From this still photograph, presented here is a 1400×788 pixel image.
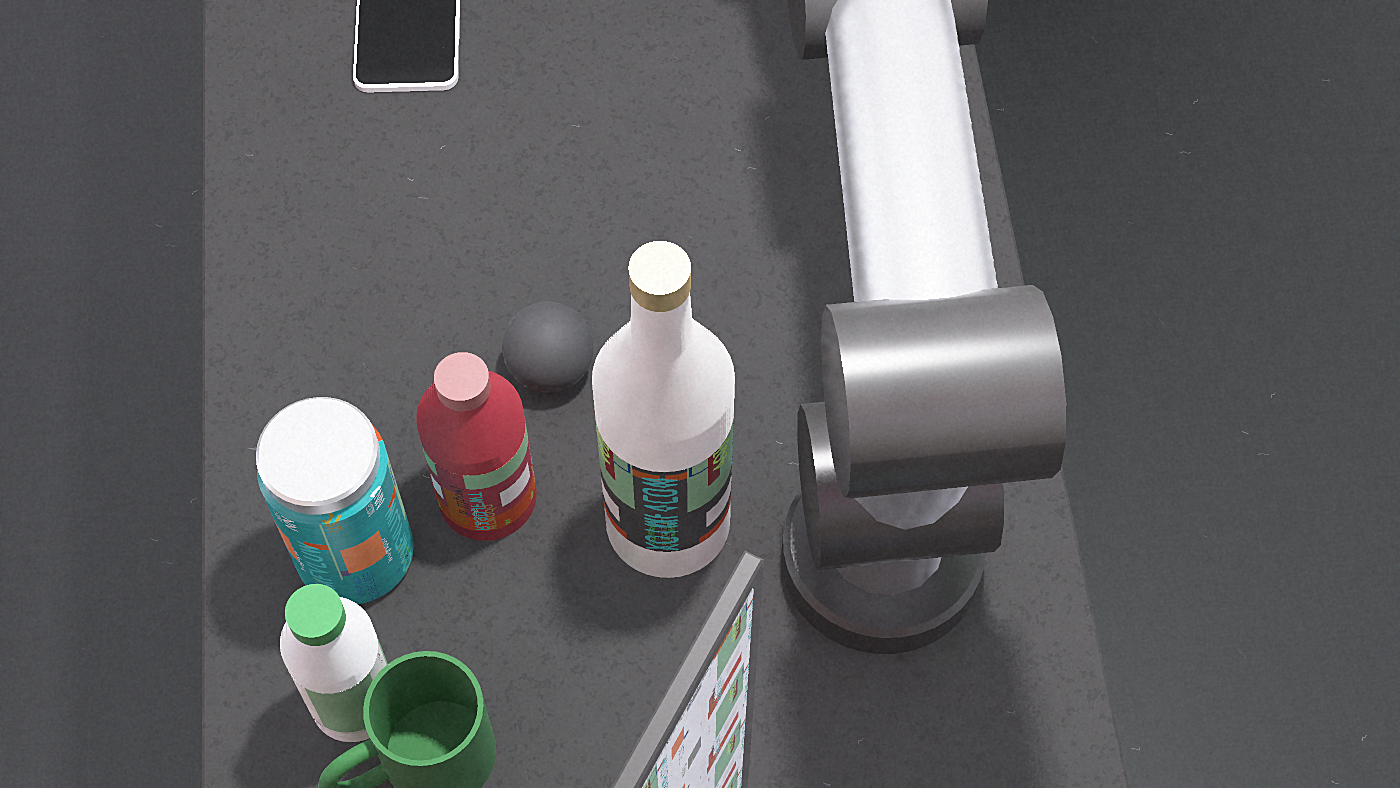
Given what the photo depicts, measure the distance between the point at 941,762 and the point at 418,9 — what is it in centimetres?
63.0

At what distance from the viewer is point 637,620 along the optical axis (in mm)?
1235

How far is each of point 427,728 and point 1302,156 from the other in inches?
52.18

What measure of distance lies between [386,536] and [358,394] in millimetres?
151

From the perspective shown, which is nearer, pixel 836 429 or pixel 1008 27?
pixel 836 429

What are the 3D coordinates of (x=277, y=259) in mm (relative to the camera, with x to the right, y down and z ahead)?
(-275, -88, 1350)

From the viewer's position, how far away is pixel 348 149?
1.389 metres

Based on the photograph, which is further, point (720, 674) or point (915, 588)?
point (915, 588)

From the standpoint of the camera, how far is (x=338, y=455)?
112.4cm

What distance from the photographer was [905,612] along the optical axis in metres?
1.200

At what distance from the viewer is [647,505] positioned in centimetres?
115.6

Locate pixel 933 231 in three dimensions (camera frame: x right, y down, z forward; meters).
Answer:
(0.112, -0.078, 0.992)

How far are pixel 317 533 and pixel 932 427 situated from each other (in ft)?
1.246

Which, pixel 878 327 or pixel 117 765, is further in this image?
pixel 117 765

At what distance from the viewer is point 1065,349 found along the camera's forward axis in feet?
6.770

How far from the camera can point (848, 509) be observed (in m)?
1.099

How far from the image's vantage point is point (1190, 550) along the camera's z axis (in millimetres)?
1964

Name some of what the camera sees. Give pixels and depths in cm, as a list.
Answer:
- bottle [477,449]: 115.7 cm
- jar [335,498]: 111.3 cm
